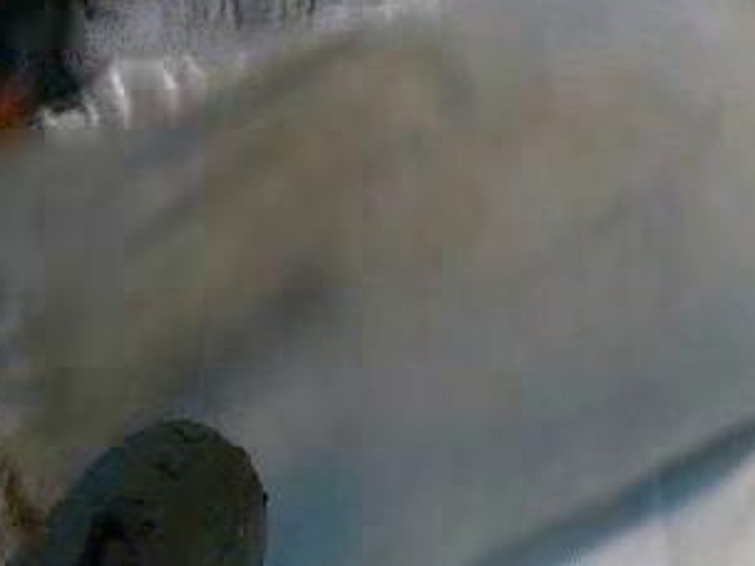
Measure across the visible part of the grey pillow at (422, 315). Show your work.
Physical span ≈ 19.6 cm
Opposite edges: (310, 41), (515, 542)
Span in the image = √((515 - 310)² + (542 - 41)²) = 541 px
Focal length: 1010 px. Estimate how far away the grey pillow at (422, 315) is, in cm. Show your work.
Distance from the camera = focal length · physical span / span in the image = 1010 · 19.6 / 541 = 36.6 cm
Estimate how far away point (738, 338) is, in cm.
42.3
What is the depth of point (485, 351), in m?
0.361
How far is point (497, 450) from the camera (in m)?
0.373
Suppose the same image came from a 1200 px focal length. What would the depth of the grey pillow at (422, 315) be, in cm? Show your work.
Distance from the camera = focal length · physical span / span in the image = 1200 · 19.6 / 541 = 43.5 cm
